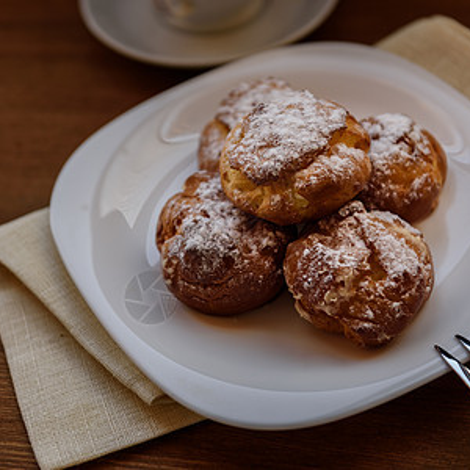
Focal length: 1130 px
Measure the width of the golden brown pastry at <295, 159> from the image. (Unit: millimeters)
The golden brown pastry at <295, 159>: about 61 millimeters.

